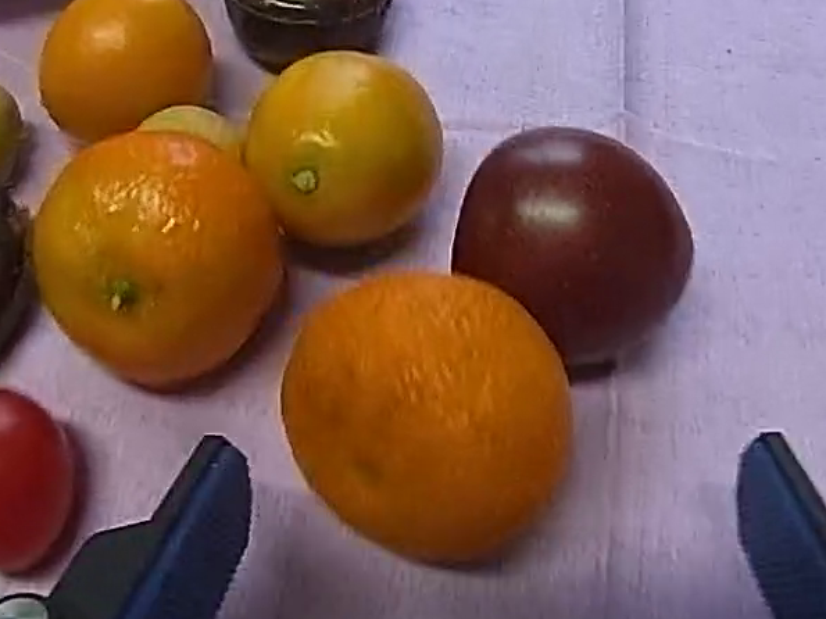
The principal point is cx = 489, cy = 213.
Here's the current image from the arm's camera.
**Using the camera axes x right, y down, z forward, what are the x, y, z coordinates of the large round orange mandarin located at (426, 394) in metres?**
-0.009, 0.022, 0.111

